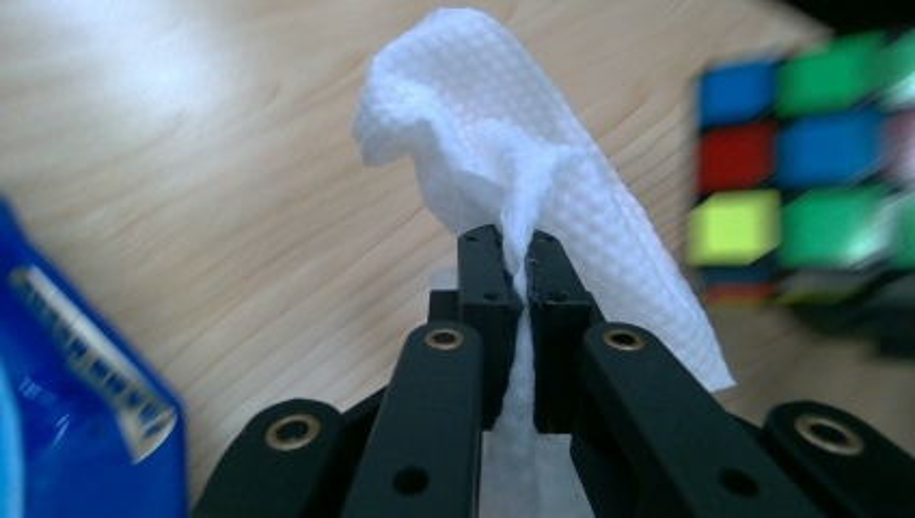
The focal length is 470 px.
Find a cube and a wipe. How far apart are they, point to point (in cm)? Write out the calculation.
Cube: at (732, 223), depth ≈ 10.8 cm
Wipe: at (465, 108), depth ≈ 12.7 cm
Gap in the image plane ≈ 7.0 cm
Depth gap = 12.7 - 10.8 = 1.9 cm
Total distance = sqrt(gap in the image plane^2 + depth gap^2) = sqrt(7.0^2 + 1.9^2) = 7.3 cm
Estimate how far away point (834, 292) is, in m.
0.109
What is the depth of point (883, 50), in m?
0.099
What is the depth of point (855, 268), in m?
0.099
